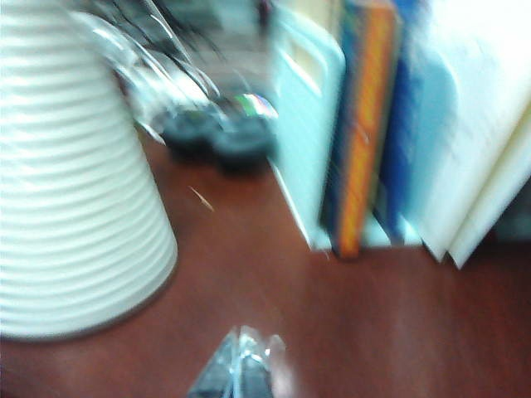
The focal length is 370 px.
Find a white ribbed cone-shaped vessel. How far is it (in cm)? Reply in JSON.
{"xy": [89, 248], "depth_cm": 24.5}
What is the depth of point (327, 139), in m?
0.32
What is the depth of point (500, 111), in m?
0.31
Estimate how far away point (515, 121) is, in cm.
30.1
